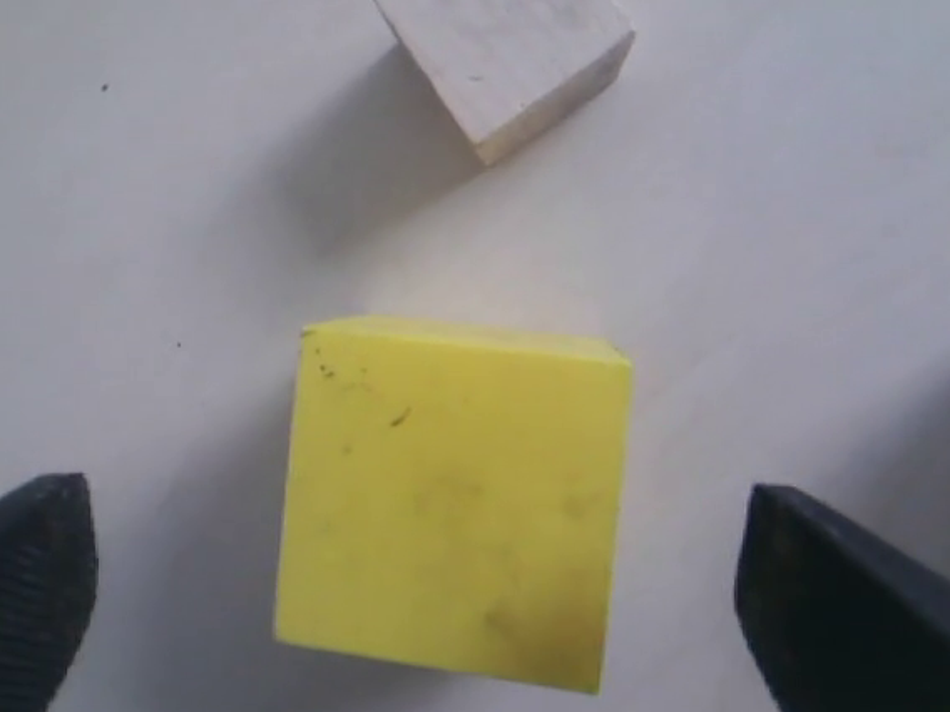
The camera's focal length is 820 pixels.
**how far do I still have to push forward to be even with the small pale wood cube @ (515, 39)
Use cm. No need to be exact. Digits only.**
7

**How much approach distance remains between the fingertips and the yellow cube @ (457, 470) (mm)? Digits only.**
25

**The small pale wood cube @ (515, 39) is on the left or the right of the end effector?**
right

